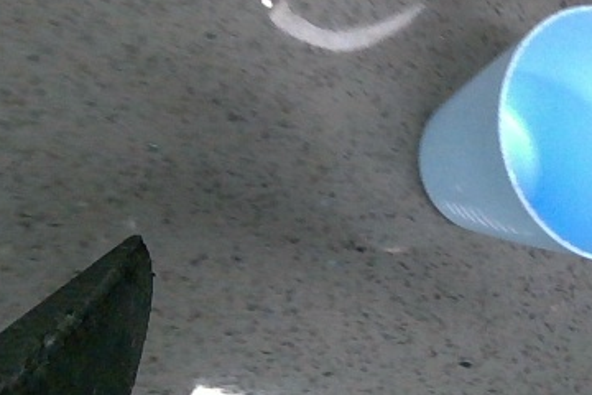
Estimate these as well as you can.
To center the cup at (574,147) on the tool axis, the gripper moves 0.074 meters right and 0.062 meters down.
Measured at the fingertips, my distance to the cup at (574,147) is 0.171 meters.
